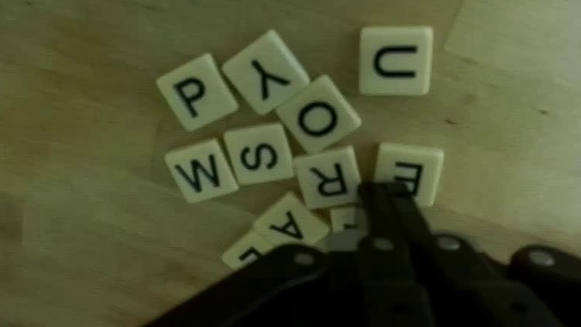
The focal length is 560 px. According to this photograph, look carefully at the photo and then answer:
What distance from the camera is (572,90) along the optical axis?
155 mm

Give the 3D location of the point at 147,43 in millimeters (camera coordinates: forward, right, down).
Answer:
(163, -42, -35)

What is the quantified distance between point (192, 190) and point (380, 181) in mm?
59

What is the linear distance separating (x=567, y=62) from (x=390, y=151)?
52mm

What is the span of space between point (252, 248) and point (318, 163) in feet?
0.13

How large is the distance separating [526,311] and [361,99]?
3.21 inches

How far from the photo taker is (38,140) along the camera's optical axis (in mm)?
184

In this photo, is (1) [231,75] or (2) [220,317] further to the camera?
(1) [231,75]

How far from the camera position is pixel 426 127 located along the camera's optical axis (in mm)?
165

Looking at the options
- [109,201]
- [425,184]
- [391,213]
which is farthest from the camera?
[109,201]

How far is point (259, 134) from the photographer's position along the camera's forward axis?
16.8 centimetres

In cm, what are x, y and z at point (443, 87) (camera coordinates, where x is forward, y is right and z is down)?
(15.9, 4.3, -2.1)

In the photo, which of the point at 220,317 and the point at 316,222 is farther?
the point at 316,222

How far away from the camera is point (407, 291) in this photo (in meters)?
0.10

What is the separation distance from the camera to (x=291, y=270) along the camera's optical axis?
0.12 m

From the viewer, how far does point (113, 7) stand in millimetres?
159

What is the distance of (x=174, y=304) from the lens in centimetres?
21.2

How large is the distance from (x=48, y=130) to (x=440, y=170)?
12.4cm

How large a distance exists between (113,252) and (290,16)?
10.9 cm

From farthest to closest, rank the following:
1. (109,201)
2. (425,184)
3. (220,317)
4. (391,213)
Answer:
(109,201), (425,184), (391,213), (220,317)

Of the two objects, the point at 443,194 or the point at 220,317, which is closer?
the point at 220,317

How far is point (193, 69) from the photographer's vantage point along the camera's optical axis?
0.16 metres

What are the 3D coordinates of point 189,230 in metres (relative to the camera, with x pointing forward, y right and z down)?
(0.194, -0.035, 0.023)
